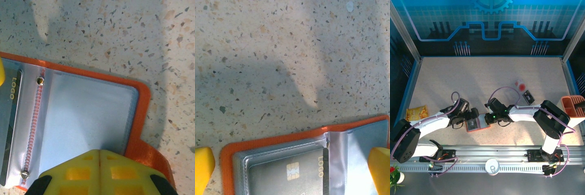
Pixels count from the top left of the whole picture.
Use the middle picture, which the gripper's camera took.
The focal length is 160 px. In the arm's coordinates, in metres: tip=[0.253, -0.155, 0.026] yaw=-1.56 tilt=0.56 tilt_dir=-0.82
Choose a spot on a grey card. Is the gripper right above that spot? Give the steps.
Grey card: at (287, 172)
Going straight down, the gripper lands at: (284, 150)
Gap right in the image: about 0.001 m
Gap up in the image: about -0.014 m
Image right, in the arm's axes = (cos(yaw), sin(yaw)) = (cos(-1.56), sin(-1.56)) = (0.011, -1.000)
Image up, in the arm's axes = (-sin(yaw), cos(yaw)) = (1.000, 0.011)
Move = gap right * image right + gap up * image up = 0.001 * (0.011, -1.000) + (-0.014) * (1.000, 0.011) = (-0.014, -0.001) m
New position = tip + move = (0.253, -0.155) + (-0.014, -0.001) = (0.239, -0.156) m
Length of the move = sqrt((-0.014)^2 + (-0.001)^2) = 0.014 m
Lined up (within 0.02 m)? 0.014 < 0.02, so yes
